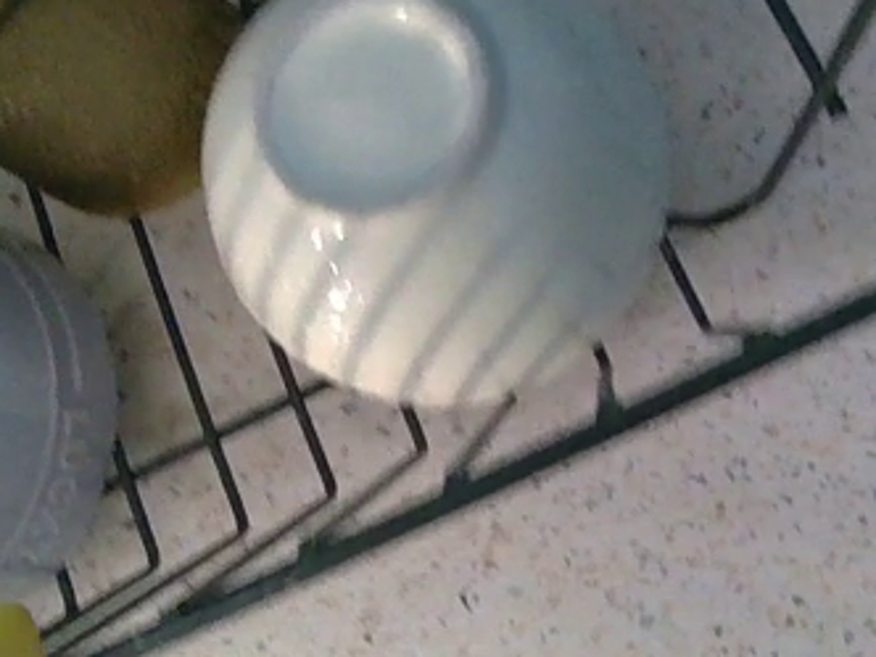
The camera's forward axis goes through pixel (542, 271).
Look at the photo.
**where's the brown cup relative to the fingertips? xyz in mm, axes x forward, y right, z down**
(119, -108, -88)

